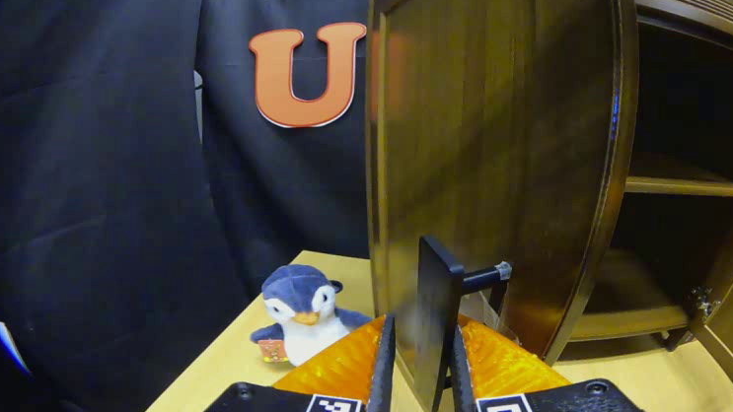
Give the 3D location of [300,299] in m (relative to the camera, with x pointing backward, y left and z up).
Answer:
(-0.380, 0.087, -0.133)

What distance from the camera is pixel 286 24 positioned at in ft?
2.20

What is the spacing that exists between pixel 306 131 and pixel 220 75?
0.29 m

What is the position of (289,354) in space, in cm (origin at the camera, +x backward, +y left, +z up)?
(-41.9, 12.5, -25.2)

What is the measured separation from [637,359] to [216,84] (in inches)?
45.81

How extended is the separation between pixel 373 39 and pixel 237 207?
28.90 inches

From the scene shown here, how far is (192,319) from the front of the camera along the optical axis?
739 mm

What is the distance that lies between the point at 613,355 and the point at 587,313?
0.449 feet

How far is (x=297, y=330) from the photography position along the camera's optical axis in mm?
405

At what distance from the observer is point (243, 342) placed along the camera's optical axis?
497 millimetres

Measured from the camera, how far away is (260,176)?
2.683 ft

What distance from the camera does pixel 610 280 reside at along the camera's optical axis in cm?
46.3

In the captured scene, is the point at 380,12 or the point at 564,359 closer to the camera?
the point at 380,12

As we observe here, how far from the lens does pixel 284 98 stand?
0.74 metres

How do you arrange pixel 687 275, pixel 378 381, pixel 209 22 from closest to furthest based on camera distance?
pixel 378 381 < pixel 687 275 < pixel 209 22

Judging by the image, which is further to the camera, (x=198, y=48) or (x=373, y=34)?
(x=198, y=48)

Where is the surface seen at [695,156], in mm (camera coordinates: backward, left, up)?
(-314, -559, 83)

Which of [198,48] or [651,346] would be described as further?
[198,48]

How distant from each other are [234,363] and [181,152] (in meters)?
0.55

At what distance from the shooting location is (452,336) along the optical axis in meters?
0.12

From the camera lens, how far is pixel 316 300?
1.284ft

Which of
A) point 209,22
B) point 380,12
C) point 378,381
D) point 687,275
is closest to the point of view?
point 378,381

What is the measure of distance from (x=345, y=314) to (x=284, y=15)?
2.586 feet
